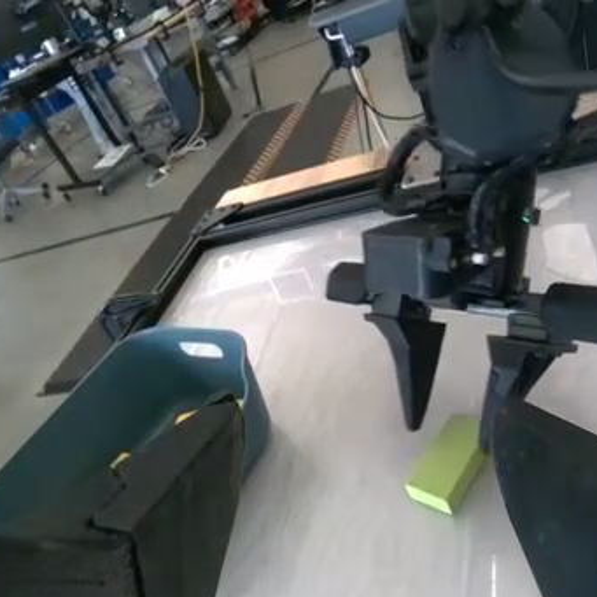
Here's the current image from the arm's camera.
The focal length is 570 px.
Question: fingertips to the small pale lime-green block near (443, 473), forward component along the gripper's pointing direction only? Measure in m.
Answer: Approx. 0.194 m.

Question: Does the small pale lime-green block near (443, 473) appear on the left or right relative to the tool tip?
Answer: Hmm, right.

